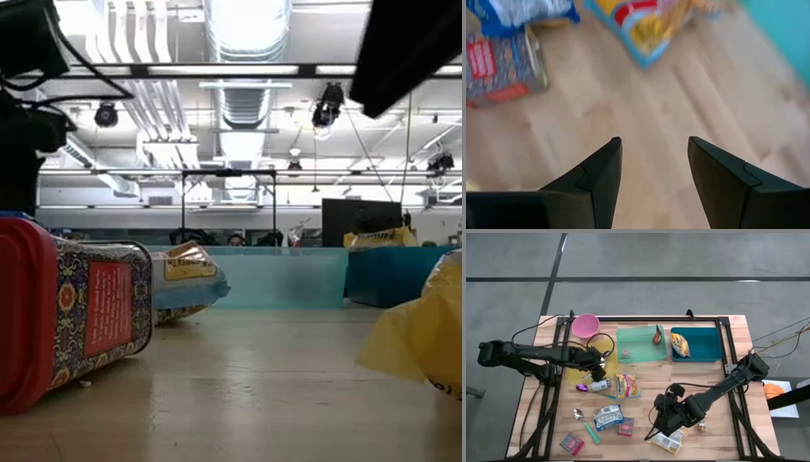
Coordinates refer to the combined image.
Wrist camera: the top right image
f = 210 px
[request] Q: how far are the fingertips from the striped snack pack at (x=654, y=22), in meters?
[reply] Approx. 0.161 m.
